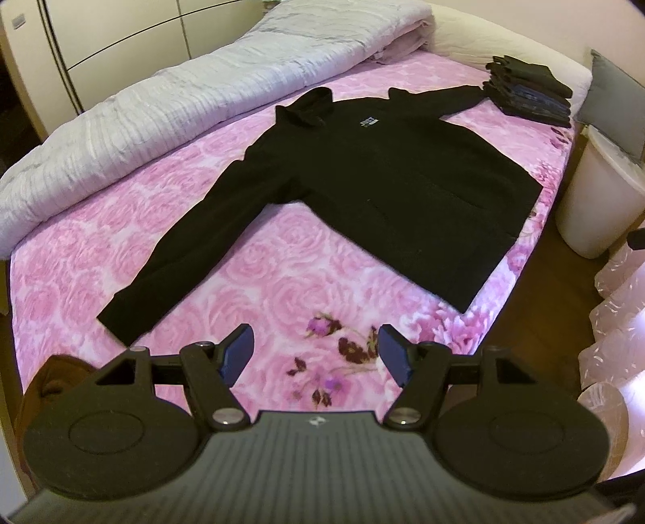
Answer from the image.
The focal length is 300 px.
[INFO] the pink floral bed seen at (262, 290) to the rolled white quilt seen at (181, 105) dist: 23.6 inches
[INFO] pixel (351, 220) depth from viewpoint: 21.5 inches
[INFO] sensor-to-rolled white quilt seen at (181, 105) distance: 26.9 inches
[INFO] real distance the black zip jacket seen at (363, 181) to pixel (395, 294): 10.1 inches
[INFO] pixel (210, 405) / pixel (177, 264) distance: 19.1 inches
